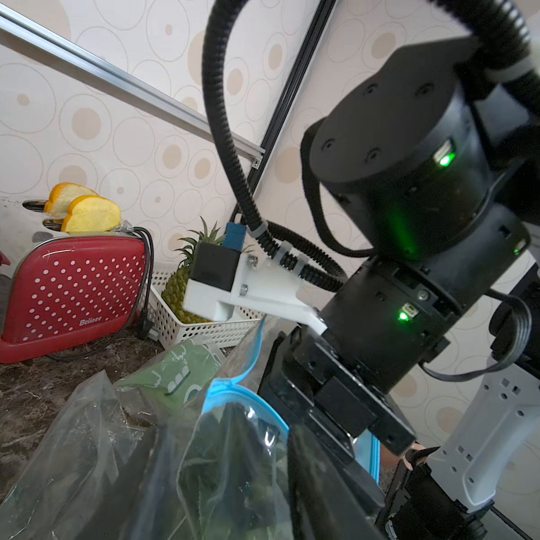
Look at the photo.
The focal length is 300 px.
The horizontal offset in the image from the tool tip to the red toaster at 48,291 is 25.6 centimetres to the left.
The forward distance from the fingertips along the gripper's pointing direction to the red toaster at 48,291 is 31.3 centimetres.
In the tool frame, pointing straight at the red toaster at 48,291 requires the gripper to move down.
